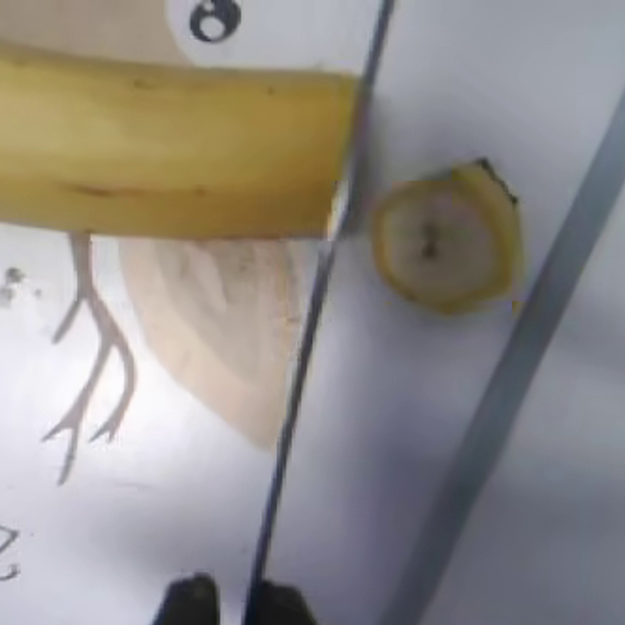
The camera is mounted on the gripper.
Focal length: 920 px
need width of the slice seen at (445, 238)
3.4 centimetres
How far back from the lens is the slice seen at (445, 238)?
21.1 centimetres
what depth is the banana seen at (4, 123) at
17.5 centimetres
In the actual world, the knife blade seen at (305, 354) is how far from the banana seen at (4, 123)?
8.5 centimetres
